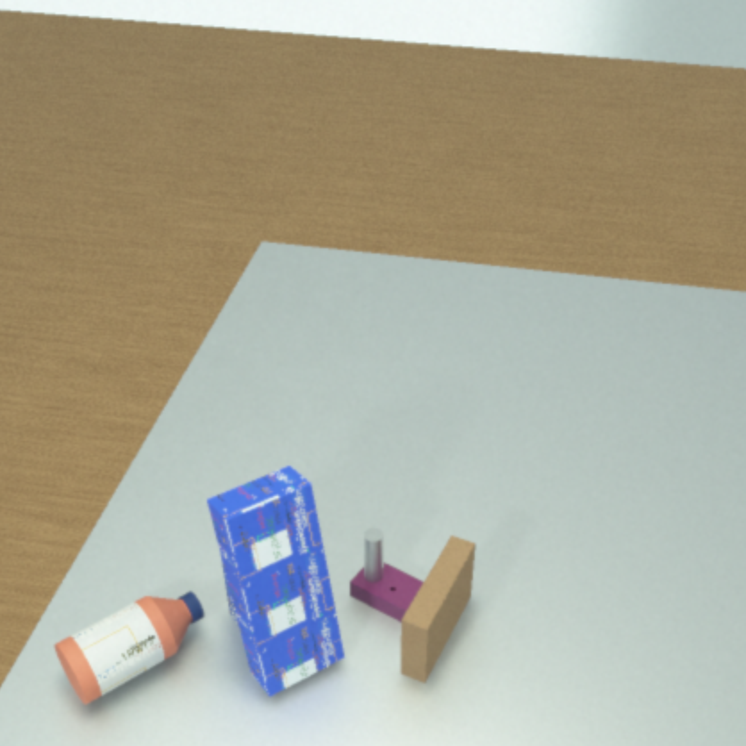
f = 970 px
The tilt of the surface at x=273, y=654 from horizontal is 76 degrees.
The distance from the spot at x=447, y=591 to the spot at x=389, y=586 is 10 cm.
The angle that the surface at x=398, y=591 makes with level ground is 1 degree.
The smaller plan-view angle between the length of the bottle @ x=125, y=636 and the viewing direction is 53 degrees.
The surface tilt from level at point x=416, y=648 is 90 degrees.
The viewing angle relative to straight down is 53 degrees.
